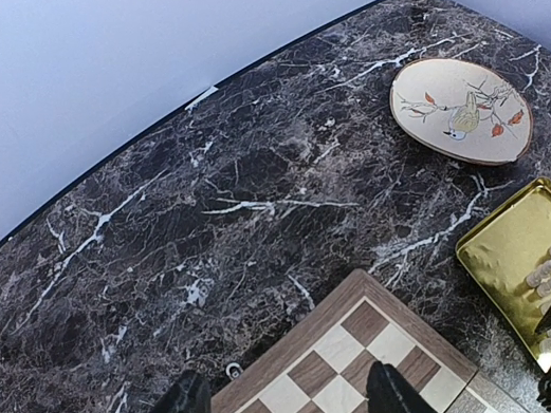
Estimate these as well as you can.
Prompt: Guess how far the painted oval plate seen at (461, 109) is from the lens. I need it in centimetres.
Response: 42.1 cm

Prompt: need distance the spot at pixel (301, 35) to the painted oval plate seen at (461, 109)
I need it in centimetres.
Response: 31.1 cm

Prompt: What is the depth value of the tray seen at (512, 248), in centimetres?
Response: 32.3 cm

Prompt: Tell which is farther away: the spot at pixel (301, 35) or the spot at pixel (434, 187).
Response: The spot at pixel (301, 35)

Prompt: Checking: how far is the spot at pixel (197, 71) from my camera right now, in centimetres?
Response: 50.5 cm

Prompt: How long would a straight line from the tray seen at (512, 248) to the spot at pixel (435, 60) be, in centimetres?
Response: 29.0 cm

